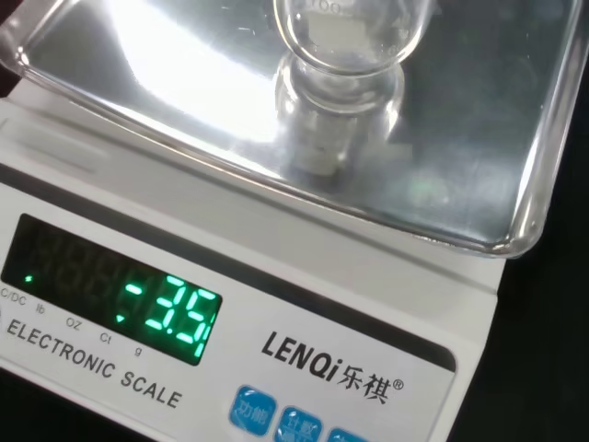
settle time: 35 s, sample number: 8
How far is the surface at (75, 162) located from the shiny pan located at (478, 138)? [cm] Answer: 13.7 cm
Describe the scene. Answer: A white electronic scale with a shiny metal tray on top sits against a dark background. A clear glass vessel stands on the tray and is reflected in its surface. The scale has a lit green display and blue buttons on its front panel.
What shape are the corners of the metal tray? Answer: Rounded
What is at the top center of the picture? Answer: It is a clear glass container, seen only in part.
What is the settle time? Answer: The settle time is 35 s.
